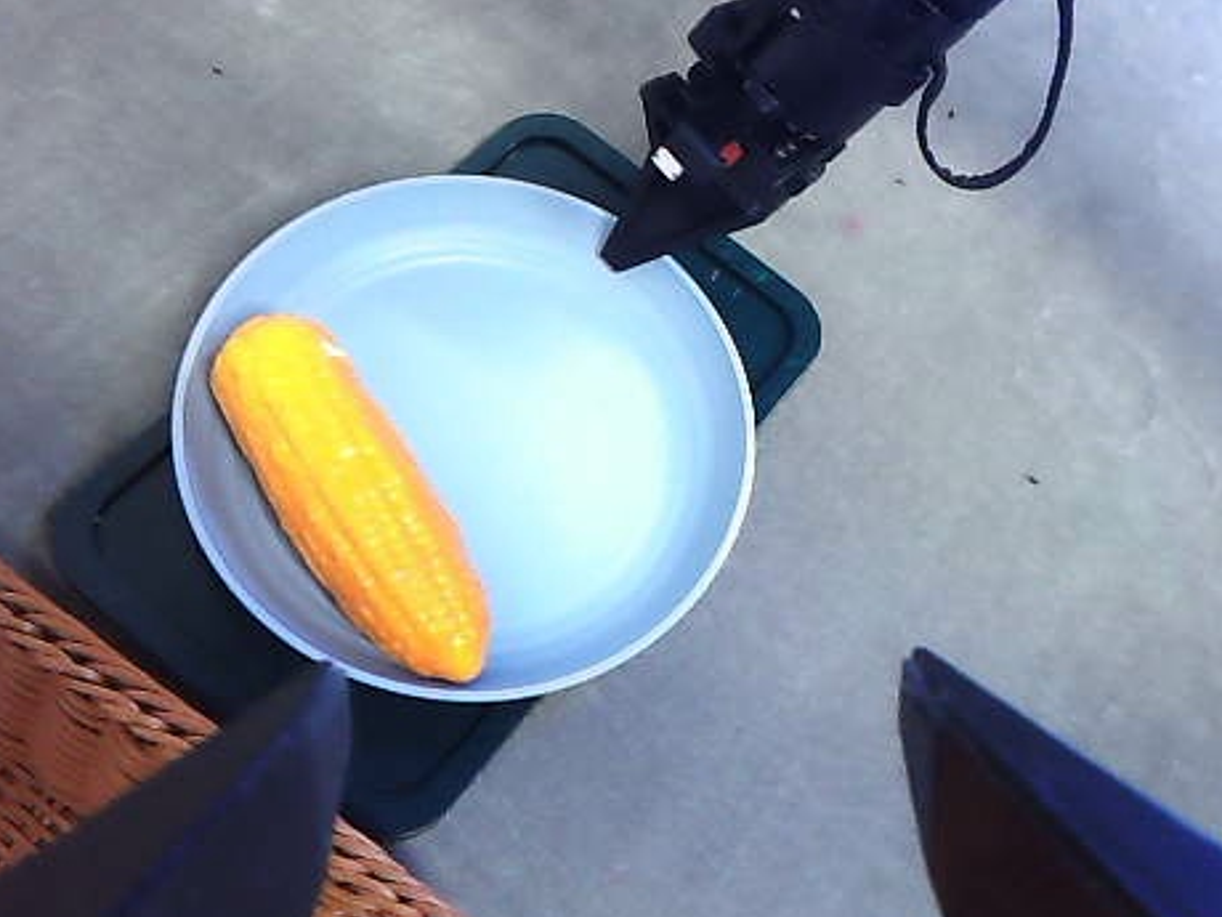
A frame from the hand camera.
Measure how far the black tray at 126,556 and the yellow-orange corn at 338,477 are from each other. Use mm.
about 79mm
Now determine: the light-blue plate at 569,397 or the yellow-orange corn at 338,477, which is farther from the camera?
the light-blue plate
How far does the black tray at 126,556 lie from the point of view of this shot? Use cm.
about 40.8cm
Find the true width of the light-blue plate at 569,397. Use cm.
about 20.6cm
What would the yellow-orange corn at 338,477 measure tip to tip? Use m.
about 0.147m
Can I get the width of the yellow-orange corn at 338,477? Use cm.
about 4.7cm
